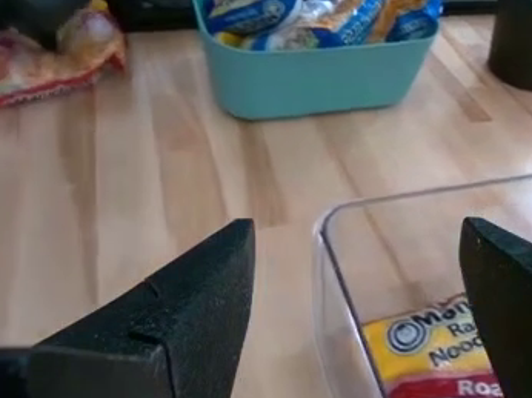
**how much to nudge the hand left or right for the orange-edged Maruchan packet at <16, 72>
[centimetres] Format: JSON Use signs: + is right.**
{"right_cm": -25.6}

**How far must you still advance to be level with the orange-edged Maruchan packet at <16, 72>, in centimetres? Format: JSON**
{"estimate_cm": 30.0}

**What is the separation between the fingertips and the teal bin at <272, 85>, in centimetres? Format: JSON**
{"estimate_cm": 30.4}

